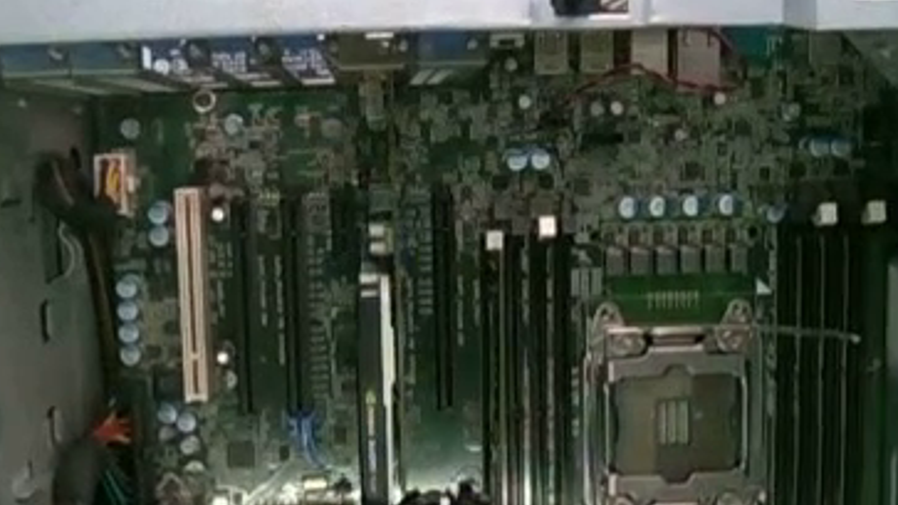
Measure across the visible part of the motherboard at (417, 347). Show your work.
Actual span ≈ 31.7 cm
Opposite edges: (119, 347), (879, 347)
Span in the image = 879 - 119 = 760 px
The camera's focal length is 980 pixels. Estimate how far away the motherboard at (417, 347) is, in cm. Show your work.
Distance = focal length × actual span / span in the image = 980 × 31.7 / 760 = 40.9 cm
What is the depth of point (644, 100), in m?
0.398
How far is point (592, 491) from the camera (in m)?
0.411
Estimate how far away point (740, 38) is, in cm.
38.8
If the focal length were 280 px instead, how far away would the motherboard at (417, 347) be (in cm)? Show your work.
Distance = focal length × actual span / span in the image = 280 × 31.7 / 760 = 11.7 cm
